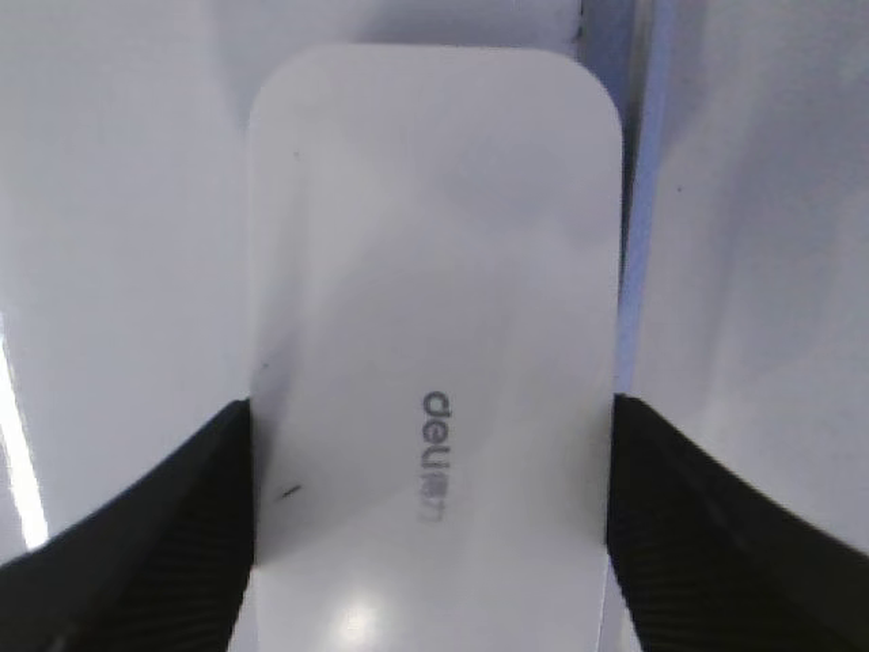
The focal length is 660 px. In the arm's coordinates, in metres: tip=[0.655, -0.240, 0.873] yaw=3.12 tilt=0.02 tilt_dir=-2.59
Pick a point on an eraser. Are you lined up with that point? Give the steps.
Eraser: at (435, 340)
Where the gripper would land: (431, 441)
Gap right in the picture: about 0.001 m
Gap up in the picture: about 0.023 m
Picture right, in the arm's axes = (cos(yaw), sin(yaw)) = (cos(3.12), sin(3.12)) = (-1.000, 0.022)
Picture up, in the arm's axes = (-sin(yaw), cos(yaw)) = (-0.022, -1.000)
Move = gap right * picture right + gap up * picture up = 0.001 * (-1.000, 0.022) + 0.023 * (-0.022, -1.000) = (-0.002, -0.023) m
New position = tip + move = (0.655, -0.240) + (-0.002, -0.023) = (0.653, -0.263) m
Distance to move = sqrt((-0.002)^2 + (-0.023)^2) = 0.023 m
Lined up (within 0.02 m)? 0.023 >= 0.02, so no
